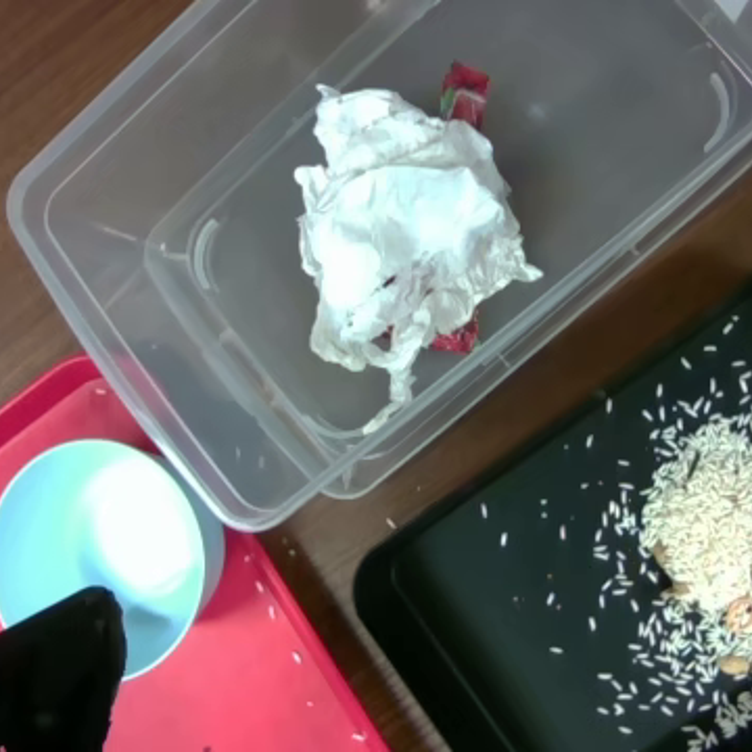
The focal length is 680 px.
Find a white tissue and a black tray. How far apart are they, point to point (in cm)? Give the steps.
White tissue: at (408, 222), depth ≈ 31.2 cm
Black tray: at (464, 627), depth ≈ 34.9 cm
Gap in the image plane ≈ 20.2 cm
Depth gap = 34.9 − 31.2 = 3.7 cm
Total distance = √(gap in the image plane² + depth gap²) = √(20.2² + 3.7²) = 20.5 cm
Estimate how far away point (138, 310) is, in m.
0.322
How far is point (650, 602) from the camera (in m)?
0.334
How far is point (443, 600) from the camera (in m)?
0.352
